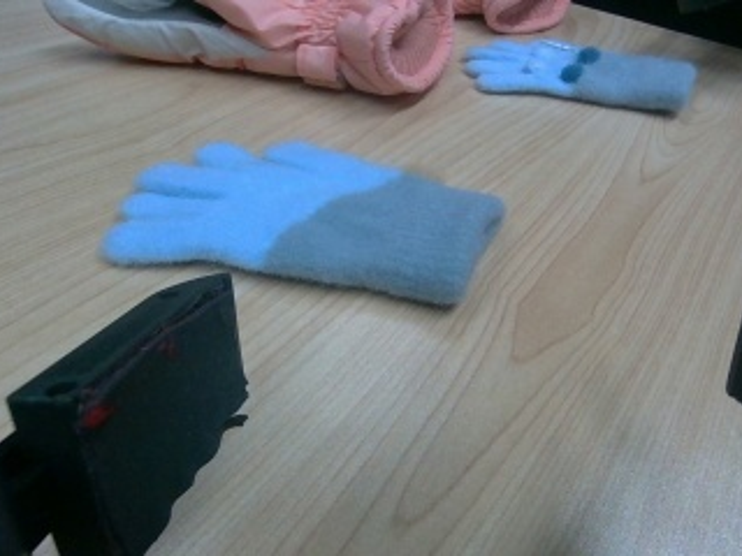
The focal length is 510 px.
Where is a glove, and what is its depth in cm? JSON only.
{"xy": [553, 68], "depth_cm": 29.5}
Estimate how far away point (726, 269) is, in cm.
19.3
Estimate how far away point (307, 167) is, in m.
0.20
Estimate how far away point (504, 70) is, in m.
0.30
